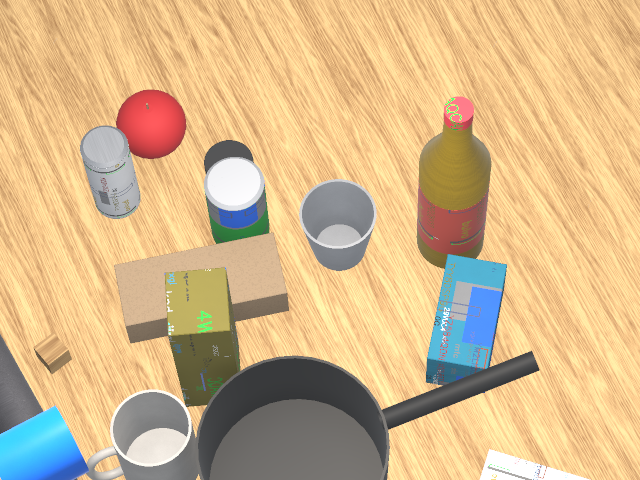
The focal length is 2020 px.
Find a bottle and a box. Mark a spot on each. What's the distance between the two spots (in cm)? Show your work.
Bottle: pixel (453, 188), depth ~ 211.0 cm
Box: pixel (201, 332), depth ~ 203.9 cm
Offset across the image ~ 29.7 cm
Depth offset = 211.0 - 203.9 = 7.1 cm
Straight-line distance = sqrt(offset across the image**2 + depth offset**2) = sqrt(29.7**2 + 7.1**2) = 30.5 cm
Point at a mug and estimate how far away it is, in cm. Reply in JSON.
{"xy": [150, 440], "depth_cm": 220.1}
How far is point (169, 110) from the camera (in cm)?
230.4
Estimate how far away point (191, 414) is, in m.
2.217
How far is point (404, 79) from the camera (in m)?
2.391
